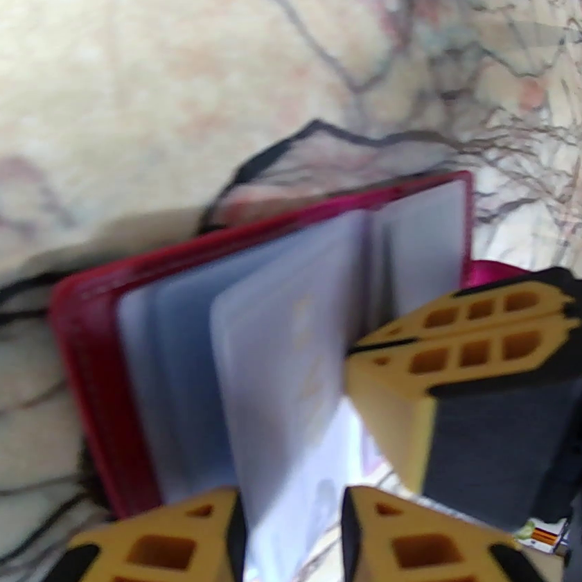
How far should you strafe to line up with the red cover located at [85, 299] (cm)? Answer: left by 2.9cm
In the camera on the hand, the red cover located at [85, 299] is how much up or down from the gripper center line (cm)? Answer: up by 4.7cm
